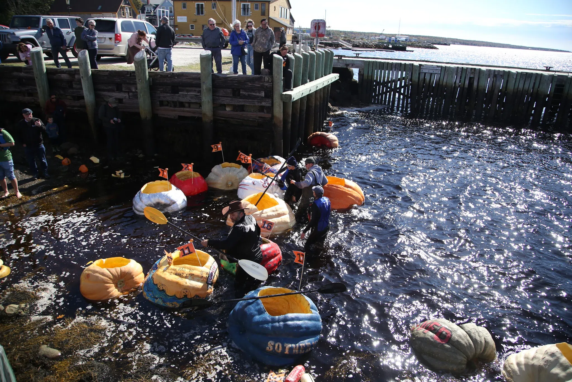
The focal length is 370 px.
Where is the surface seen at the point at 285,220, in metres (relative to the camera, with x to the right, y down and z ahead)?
(-0.02, 0.68, 8.42)

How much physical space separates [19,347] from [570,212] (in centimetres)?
1292

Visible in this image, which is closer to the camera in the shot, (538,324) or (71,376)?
(71,376)

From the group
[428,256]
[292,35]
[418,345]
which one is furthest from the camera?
[292,35]

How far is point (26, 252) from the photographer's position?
23.7 feet

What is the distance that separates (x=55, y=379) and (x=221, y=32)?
35.5 feet

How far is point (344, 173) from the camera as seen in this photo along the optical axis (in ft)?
41.7

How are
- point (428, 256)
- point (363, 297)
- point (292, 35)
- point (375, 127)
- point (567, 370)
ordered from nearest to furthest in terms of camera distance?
point (567, 370) < point (363, 297) < point (428, 256) < point (375, 127) < point (292, 35)

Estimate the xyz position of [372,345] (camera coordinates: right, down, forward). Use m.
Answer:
(1.32, 2.35, 5.61)

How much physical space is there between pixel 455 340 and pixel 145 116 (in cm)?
1053

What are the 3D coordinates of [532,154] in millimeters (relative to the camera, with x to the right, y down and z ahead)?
(10513, -1562, 15711)

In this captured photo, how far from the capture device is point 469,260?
7895 millimetres

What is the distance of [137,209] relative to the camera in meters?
8.80

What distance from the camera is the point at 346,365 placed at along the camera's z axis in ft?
17.1

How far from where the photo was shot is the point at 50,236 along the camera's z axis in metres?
7.81

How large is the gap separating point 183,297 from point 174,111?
7628 mm

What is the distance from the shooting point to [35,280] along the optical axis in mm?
6480

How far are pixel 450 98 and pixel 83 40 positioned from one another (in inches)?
791

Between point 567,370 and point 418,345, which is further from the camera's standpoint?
point 418,345

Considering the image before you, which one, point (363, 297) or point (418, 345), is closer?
point (418, 345)

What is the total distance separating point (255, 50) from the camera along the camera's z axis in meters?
12.3

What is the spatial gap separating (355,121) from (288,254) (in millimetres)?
14104

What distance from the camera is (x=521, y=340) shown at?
583cm
